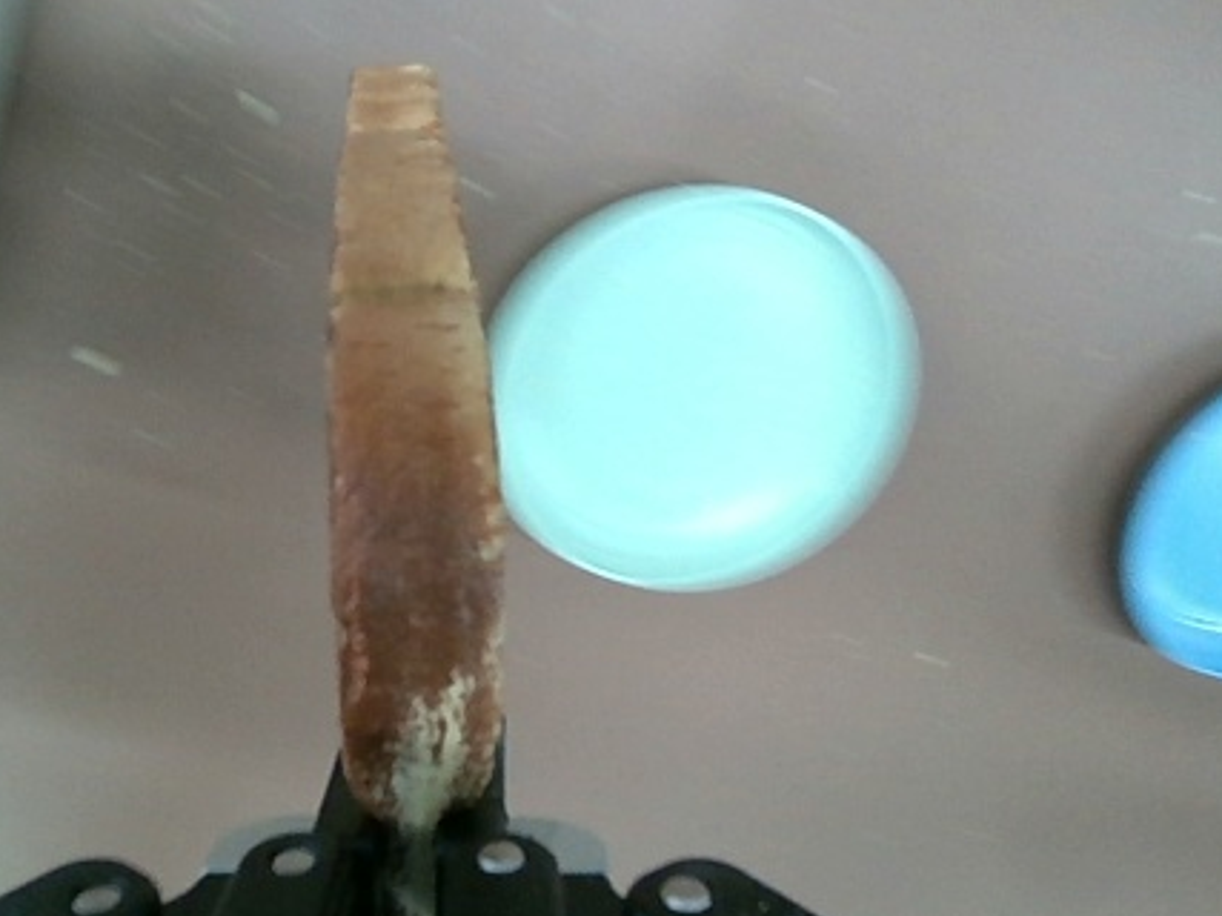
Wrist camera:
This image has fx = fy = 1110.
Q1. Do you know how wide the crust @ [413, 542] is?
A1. 17mm

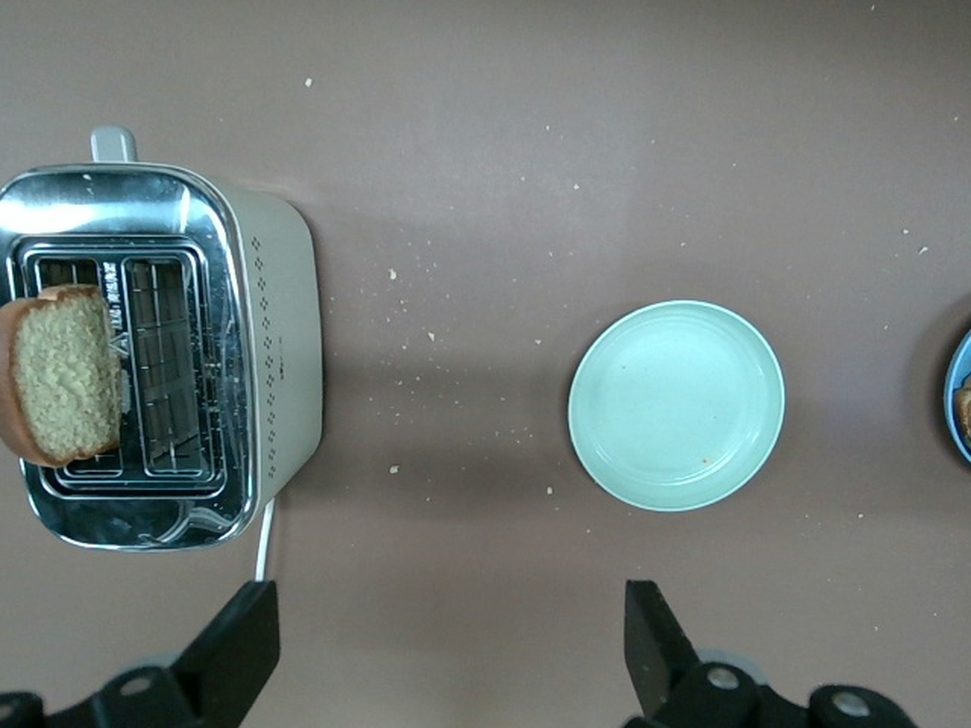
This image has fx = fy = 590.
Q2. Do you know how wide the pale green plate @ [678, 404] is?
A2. 200mm

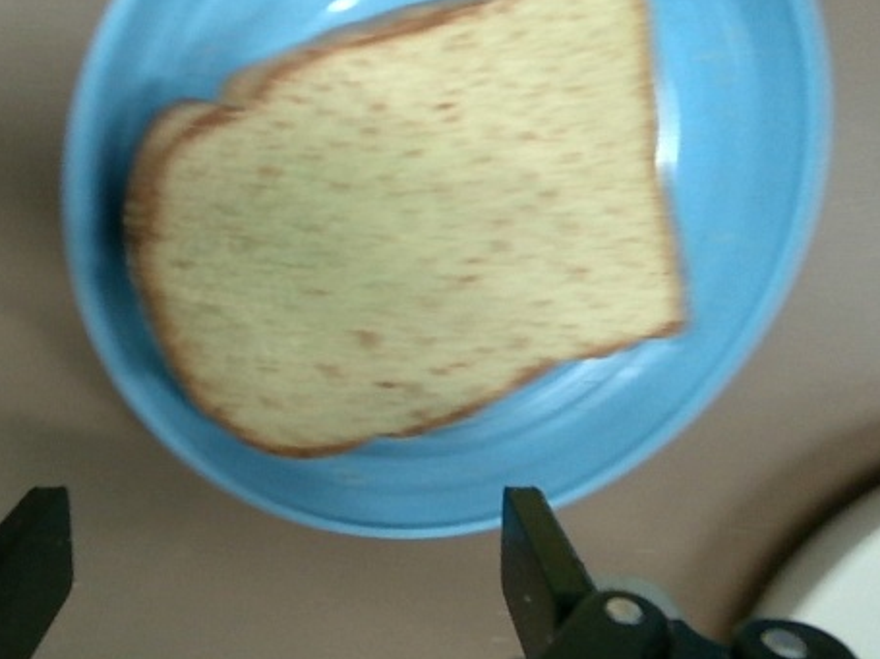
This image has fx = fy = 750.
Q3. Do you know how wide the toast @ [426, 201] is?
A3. 136mm

